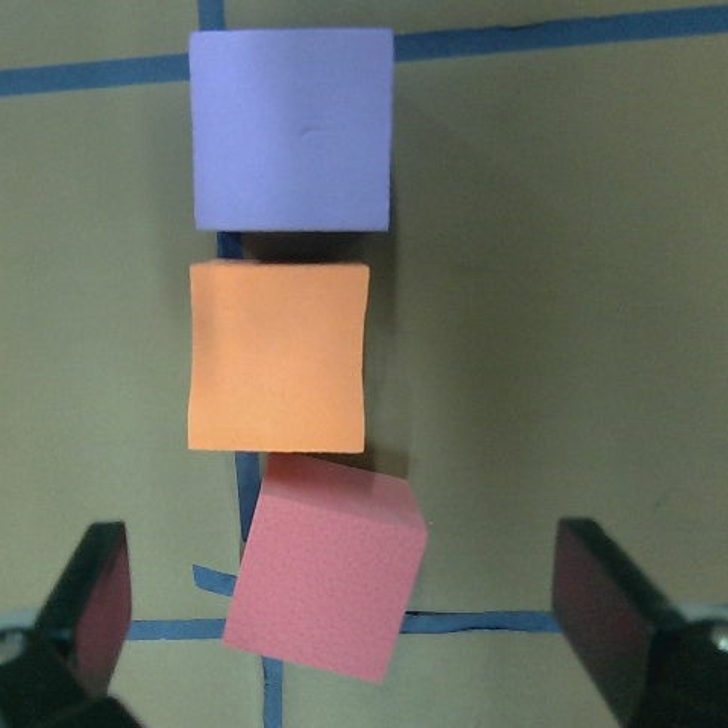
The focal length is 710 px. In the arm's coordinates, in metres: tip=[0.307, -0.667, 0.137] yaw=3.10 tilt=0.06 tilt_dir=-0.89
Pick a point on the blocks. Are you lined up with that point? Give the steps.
Blocks: at (278, 357)
Where the gripper would land: (339, 444)
Offset right in the image ≈ -0.019 m
Offset up in the image ≈ 0.029 m
Image right, in the arm's axes = (cos(yaw), sin(yaw)) = (cos(3.10), sin(3.10)) = (-0.999, 0.042)
Image up, in the arm's axes = (-sin(yaw), cos(yaw)) = (-0.042, -0.999)
Move = offset right × image right + offset up × image up = -0.019 × (-0.999, 0.042) + 0.029 × (-0.042, -0.999) = (0.018, -0.030) m
Target = tip + move = (0.307, -0.667) + (0.018, -0.030) = (0.325, -0.697) m
Length of the move = √(0.018² + (-0.030)²) = 0.035 m
Lined up (within 0.02 m)? 0.035 ≥ 0.02, so no
